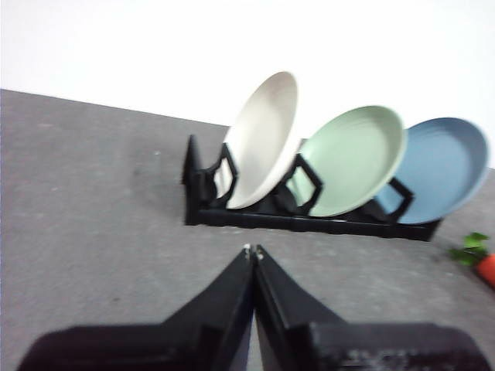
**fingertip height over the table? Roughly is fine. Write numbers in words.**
seven inches

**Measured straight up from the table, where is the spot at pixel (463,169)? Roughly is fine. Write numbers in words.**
five inches

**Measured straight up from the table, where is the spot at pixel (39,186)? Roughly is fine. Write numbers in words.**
zero inches

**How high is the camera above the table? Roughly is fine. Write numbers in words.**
eleven inches

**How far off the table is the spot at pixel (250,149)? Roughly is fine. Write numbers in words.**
three inches

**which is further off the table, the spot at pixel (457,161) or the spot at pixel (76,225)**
the spot at pixel (457,161)

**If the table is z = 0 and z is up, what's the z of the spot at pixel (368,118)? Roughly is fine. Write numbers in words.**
six inches

